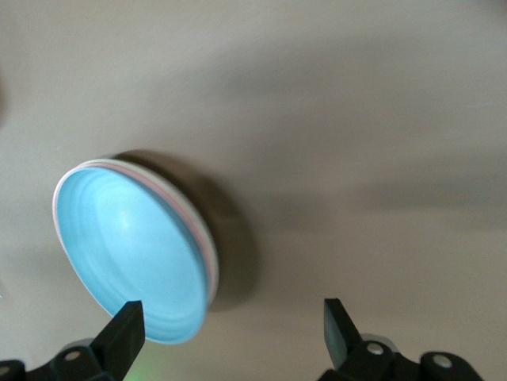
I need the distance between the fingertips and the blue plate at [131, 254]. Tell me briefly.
About 0.210 meters from the blue plate at [131, 254].
